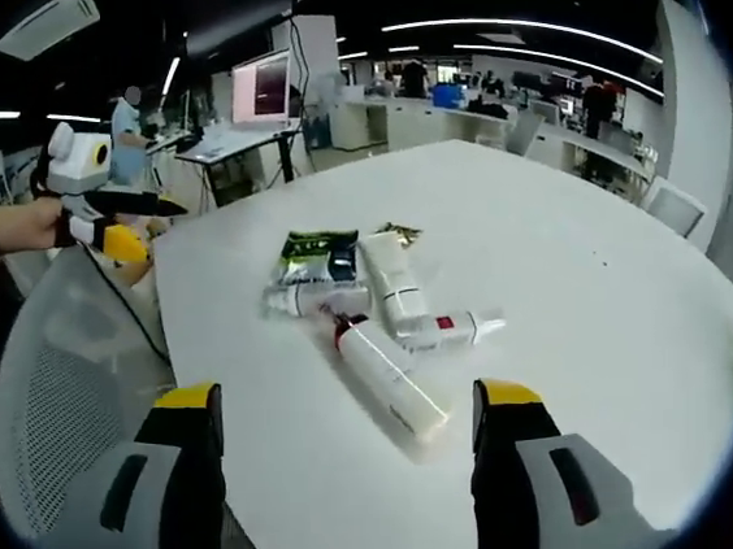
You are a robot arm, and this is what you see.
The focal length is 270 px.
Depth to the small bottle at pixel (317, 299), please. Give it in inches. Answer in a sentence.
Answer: The z-distance from the camera to the small bottle at pixel (317, 299) is 11.7 in.
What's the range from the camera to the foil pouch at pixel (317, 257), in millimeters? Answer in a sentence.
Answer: The camera is separated from the foil pouch at pixel (317, 257) by 395 mm.
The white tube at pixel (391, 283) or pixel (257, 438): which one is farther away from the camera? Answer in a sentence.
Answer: Of the white tube at pixel (391, 283) and pixel (257, 438), the one with the larger depth is the white tube at pixel (391, 283).
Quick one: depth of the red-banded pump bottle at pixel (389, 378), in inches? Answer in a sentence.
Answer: The red-banded pump bottle at pixel (389, 378) sits 8.2 in from the camera.
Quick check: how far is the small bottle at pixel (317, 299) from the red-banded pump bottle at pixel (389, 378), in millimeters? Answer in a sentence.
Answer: The actual distance between the small bottle at pixel (317, 299) and the red-banded pump bottle at pixel (389, 378) is close to 127 mm.
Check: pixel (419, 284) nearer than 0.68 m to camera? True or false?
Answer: true
